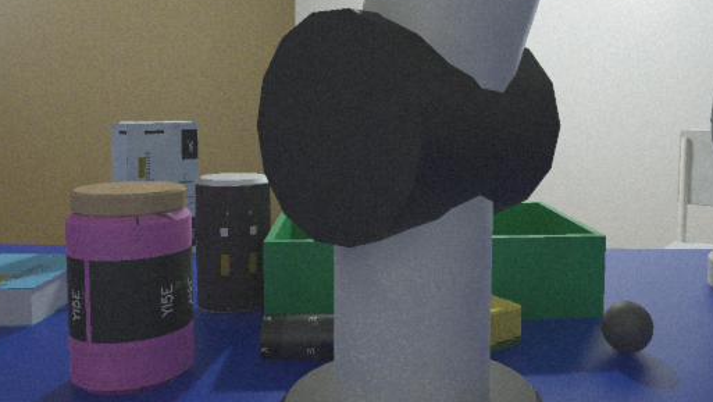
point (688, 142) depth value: 209 centimetres.
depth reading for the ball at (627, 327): 48 centimetres.
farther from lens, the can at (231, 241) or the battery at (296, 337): The can.
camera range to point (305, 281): 58 centimetres.
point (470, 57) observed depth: 29 centimetres.
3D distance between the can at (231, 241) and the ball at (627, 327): 34 centimetres.
